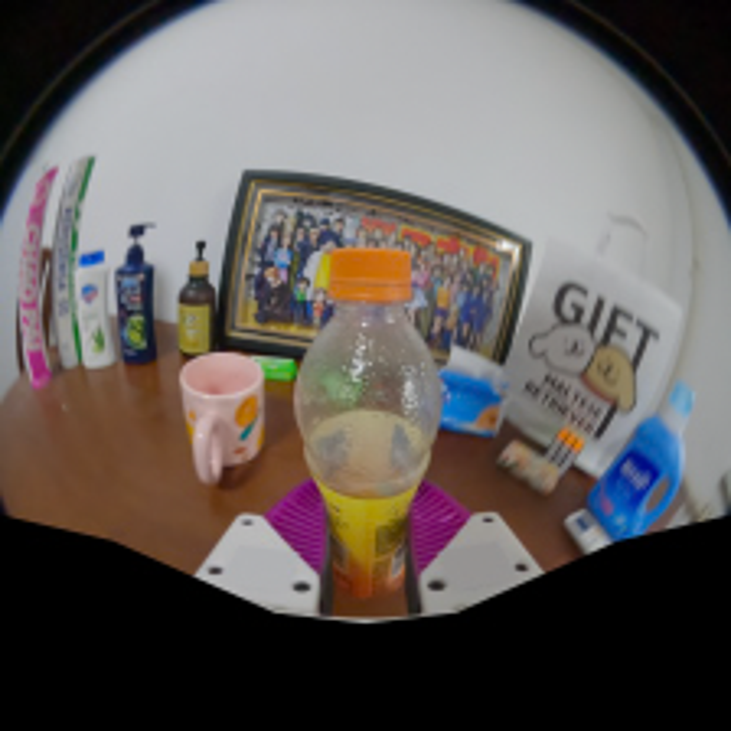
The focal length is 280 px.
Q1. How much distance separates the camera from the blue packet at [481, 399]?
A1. Close to 17.0 inches.

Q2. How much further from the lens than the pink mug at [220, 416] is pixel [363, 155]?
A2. Depth difference is 9.2 inches.

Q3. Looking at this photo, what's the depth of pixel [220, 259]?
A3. It's 21.0 inches away.

